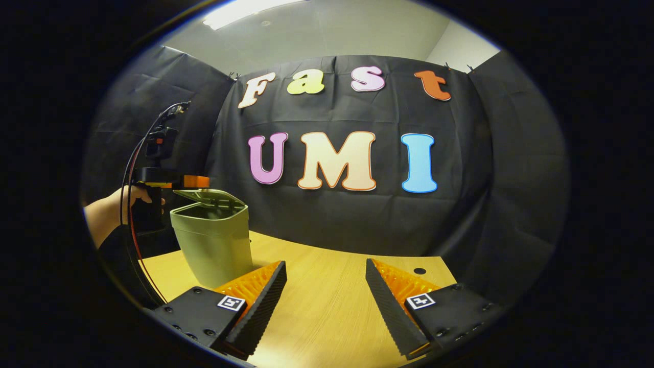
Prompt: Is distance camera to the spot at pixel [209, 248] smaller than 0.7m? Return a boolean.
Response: true

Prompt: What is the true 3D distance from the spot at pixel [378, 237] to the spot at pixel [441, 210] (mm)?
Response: roughly 332mm

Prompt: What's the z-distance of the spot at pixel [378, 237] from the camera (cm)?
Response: I'd estimate 69.9cm.

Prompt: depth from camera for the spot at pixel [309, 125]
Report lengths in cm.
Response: Around 78.5cm.

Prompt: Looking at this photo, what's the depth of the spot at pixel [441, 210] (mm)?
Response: Approximately 607mm.

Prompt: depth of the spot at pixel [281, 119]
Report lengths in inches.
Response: 32.6in or so.

